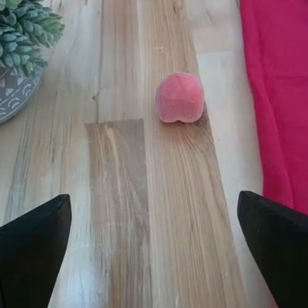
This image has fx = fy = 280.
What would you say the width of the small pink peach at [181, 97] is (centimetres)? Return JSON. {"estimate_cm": 3.0}
